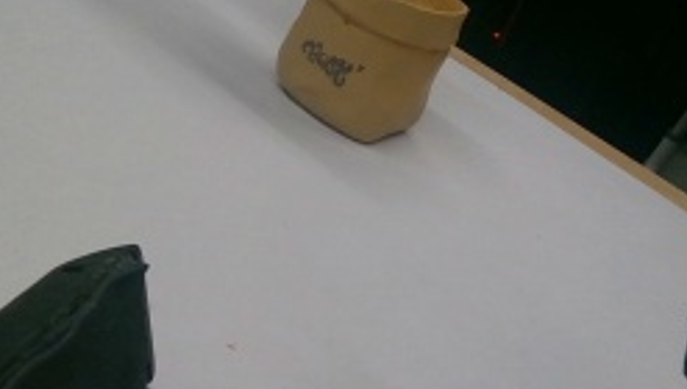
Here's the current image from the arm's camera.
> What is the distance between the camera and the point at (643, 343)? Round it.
approximately 0.26 meters
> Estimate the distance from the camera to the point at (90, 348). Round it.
approximately 0.07 meters
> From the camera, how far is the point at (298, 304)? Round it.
approximately 0.21 meters
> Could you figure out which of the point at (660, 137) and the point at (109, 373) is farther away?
the point at (660, 137)
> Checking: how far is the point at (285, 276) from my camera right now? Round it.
approximately 0.22 meters
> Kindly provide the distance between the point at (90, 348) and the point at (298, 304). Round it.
approximately 0.14 meters
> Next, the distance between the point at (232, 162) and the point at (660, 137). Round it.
approximately 1.55 meters
